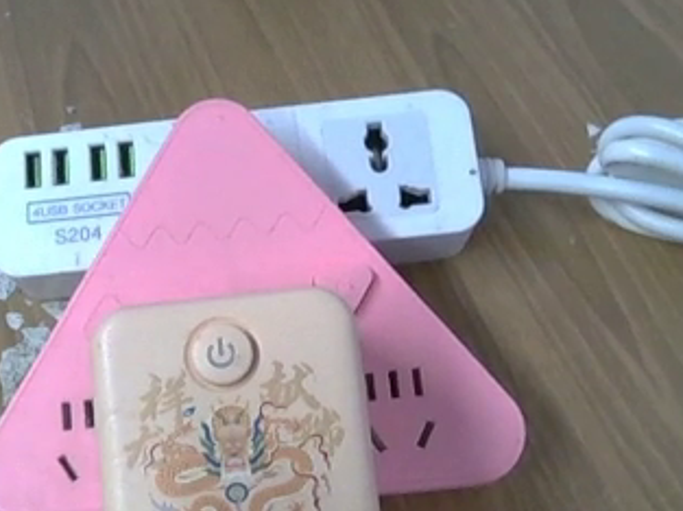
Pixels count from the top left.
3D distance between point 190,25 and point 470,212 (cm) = 16.6
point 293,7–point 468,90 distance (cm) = 8.7
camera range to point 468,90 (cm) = 34.9
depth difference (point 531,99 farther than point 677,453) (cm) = 8.2
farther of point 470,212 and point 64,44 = point 64,44
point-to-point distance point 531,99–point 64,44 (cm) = 19.7
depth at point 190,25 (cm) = 37.2
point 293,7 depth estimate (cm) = 37.8
